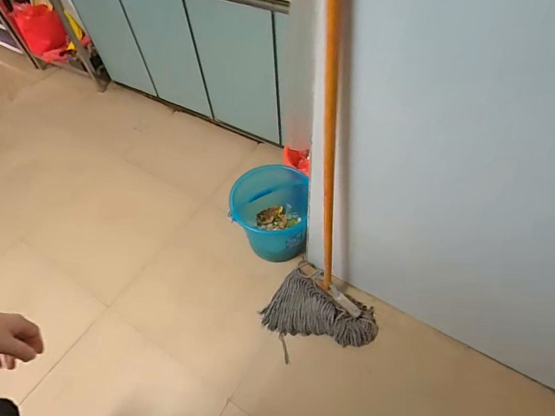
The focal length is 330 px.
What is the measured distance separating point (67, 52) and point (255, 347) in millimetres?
2282

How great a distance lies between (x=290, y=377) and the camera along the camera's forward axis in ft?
3.770

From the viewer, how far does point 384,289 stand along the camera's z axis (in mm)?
1495

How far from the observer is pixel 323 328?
118.2 centimetres

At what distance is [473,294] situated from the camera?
139.6cm

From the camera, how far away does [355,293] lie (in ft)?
4.280

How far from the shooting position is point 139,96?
7.220 ft

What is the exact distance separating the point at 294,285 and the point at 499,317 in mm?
834

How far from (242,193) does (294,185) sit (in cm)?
24.1

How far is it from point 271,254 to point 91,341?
0.787m

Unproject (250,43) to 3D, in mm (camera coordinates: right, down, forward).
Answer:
(-114, -693, 1415)

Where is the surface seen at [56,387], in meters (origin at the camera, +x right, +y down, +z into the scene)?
(-0.776, 0.633, 1.158)

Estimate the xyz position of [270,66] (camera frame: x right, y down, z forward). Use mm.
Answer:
(-30, -615, 1462)

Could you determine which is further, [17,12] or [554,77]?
[17,12]

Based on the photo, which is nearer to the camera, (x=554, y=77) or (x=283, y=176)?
(x=554, y=77)

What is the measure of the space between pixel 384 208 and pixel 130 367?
1179 mm

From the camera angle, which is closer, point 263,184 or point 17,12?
point 263,184

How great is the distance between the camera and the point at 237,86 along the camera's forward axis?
1671mm

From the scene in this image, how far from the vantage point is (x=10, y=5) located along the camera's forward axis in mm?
2094

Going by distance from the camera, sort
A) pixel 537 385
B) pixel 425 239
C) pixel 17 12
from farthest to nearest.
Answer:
1. pixel 17 12
2. pixel 425 239
3. pixel 537 385

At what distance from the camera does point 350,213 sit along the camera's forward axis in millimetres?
1475

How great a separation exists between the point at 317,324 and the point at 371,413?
0.316 m

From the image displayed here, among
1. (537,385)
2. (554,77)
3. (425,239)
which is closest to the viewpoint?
(554,77)
